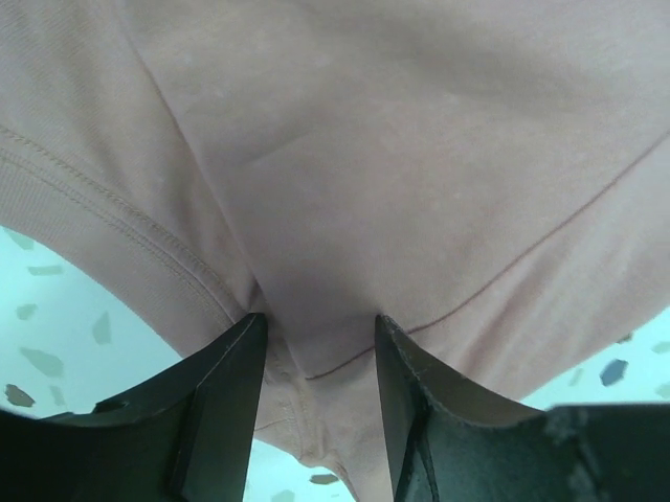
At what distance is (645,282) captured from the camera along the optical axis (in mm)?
162

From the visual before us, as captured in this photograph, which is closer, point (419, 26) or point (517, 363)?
point (419, 26)

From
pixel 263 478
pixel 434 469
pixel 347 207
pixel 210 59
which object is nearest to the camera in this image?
pixel 434 469

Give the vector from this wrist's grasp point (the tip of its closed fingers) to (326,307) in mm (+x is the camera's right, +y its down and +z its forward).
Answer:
(2, -5, 4)

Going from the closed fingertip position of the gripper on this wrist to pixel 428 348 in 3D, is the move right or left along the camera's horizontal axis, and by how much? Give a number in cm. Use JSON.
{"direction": "right", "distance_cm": 4.3}

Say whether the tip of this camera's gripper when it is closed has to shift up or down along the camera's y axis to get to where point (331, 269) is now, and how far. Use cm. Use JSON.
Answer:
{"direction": "up", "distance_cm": 1.9}

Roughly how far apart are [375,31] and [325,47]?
14 millimetres

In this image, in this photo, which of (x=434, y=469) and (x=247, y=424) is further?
(x=247, y=424)

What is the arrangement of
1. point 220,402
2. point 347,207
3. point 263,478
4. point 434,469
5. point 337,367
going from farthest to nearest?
point 263,478 > point 337,367 > point 347,207 > point 220,402 > point 434,469

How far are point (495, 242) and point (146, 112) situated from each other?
0.402ft

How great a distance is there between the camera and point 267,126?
12.0 centimetres

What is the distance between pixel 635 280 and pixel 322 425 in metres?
0.142

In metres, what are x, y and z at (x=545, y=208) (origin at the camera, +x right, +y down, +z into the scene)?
(0.073, -0.016, 0.145)

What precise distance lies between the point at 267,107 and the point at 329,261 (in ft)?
0.179

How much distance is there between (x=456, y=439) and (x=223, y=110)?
0.343 feet

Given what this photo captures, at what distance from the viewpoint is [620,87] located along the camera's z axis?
13.0 centimetres

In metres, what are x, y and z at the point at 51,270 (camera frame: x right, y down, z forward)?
(-0.097, 0.005, 0.136)

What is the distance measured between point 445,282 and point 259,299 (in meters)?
0.069

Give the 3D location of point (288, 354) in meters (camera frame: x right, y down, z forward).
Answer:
(-0.021, 0.039, 0.159)

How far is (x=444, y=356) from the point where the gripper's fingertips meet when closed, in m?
0.056

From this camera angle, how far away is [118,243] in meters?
0.128

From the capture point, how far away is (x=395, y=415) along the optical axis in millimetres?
96

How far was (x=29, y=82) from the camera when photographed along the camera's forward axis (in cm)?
10.8

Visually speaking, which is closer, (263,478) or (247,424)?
(247,424)

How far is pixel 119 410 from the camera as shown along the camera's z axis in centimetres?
6.6

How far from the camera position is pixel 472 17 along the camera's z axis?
112mm

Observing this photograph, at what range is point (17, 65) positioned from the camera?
10.5 centimetres
